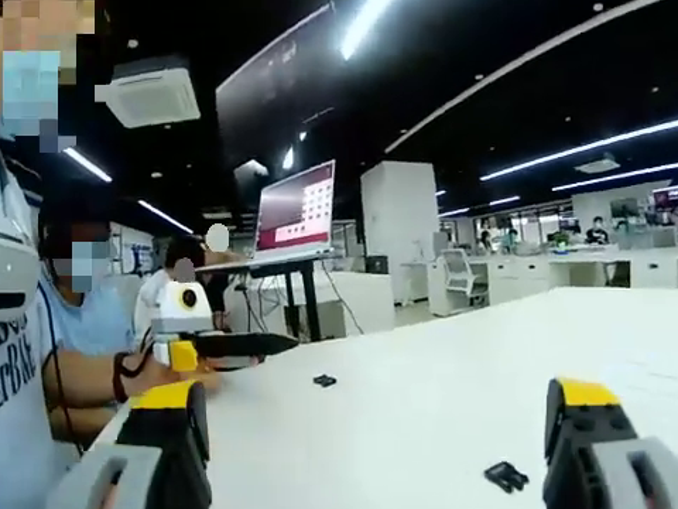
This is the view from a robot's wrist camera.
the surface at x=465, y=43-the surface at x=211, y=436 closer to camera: The surface at x=211, y=436
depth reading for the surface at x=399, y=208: 4.8 meters
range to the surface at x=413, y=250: 4.8 meters
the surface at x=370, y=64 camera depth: 2.4 meters
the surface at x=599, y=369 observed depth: 0.2 meters
